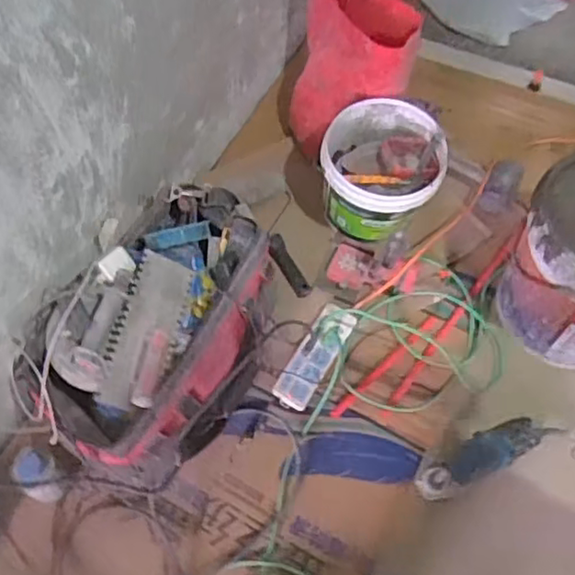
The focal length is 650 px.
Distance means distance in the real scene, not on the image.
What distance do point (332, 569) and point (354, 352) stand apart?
0.41m

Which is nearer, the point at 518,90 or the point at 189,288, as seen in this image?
the point at 189,288

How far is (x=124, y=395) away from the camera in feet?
3.43

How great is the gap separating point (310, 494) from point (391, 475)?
6.23 inches

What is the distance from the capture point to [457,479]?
4.044 feet

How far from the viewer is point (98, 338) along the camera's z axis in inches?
40.85

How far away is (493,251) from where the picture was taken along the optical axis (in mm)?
1500

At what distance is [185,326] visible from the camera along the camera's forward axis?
3.768 ft

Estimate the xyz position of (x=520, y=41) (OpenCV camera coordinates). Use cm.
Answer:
(62.7, -66.8, 175.4)

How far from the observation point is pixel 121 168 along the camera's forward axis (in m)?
1.20

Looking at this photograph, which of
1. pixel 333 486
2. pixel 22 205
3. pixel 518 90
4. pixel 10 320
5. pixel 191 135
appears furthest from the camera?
pixel 518 90

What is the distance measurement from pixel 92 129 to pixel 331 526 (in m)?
0.83

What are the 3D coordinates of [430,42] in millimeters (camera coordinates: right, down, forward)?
(390, -676, 1768)

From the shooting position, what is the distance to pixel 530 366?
133.5 centimetres

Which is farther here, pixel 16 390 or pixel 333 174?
pixel 333 174

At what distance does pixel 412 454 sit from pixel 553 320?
35.8 centimetres

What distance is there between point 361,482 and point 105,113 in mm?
823

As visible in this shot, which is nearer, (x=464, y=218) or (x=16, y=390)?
(x=16, y=390)

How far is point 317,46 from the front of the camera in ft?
4.76

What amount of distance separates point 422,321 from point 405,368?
110 millimetres

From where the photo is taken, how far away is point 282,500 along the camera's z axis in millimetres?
1232

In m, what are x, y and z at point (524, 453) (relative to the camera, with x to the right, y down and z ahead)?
(0.432, 0.303, 1.236)

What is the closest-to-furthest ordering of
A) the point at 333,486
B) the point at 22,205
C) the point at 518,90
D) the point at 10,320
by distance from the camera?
the point at 22,205 < the point at 10,320 < the point at 333,486 < the point at 518,90
